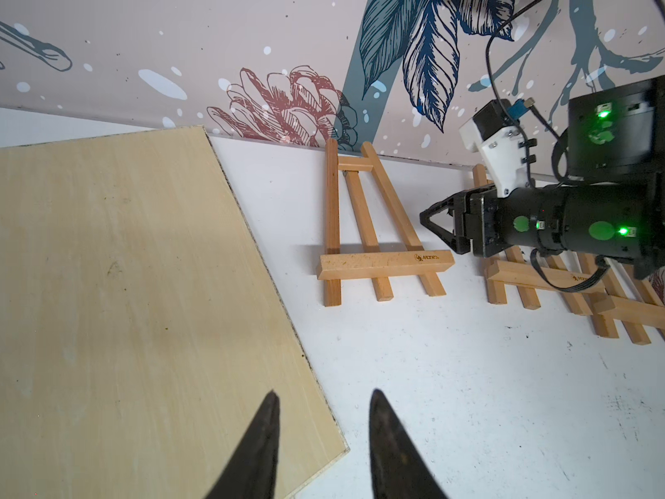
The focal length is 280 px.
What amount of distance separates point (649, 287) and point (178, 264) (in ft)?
2.550

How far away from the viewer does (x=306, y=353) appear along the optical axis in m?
0.325

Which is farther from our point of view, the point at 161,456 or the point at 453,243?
the point at 453,243

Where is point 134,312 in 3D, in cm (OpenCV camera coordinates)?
(-20.0, 5.9, 27.7)

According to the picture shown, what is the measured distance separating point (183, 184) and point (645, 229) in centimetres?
46.1

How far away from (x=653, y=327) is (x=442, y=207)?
493mm

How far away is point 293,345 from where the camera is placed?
0.303 meters

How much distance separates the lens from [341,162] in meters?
0.459

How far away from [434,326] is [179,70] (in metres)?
0.505

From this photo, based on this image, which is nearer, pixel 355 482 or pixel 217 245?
pixel 355 482

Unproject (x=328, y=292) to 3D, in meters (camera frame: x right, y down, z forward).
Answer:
(-0.006, 0.050, 0.353)

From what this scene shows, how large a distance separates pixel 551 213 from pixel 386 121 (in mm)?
346

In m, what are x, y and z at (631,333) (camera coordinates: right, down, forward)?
(0.490, 0.129, 0.481)

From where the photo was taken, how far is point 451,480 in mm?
301

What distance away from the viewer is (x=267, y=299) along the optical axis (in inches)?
12.61

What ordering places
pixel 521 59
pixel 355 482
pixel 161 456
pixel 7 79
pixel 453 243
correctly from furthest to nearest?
1. pixel 521 59
2. pixel 7 79
3. pixel 453 243
4. pixel 355 482
5. pixel 161 456

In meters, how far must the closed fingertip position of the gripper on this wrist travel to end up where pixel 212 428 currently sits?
0.212

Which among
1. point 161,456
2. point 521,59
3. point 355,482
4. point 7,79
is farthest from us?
point 521,59

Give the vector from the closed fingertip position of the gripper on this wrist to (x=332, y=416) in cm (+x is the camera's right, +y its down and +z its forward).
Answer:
(0.3, 10.5, 18.4)

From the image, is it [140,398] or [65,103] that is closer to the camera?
[140,398]

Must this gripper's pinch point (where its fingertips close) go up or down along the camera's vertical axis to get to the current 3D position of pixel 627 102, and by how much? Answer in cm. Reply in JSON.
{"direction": "up", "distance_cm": 14.3}

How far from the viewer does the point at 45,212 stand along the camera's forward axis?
30.0cm

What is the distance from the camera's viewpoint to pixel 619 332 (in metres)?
0.482

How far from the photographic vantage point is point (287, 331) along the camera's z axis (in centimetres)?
30.8

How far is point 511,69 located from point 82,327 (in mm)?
693

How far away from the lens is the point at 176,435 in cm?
24.2

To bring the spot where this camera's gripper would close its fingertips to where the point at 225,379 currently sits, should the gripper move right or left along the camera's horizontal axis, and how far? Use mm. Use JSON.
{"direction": "left", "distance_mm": 101}
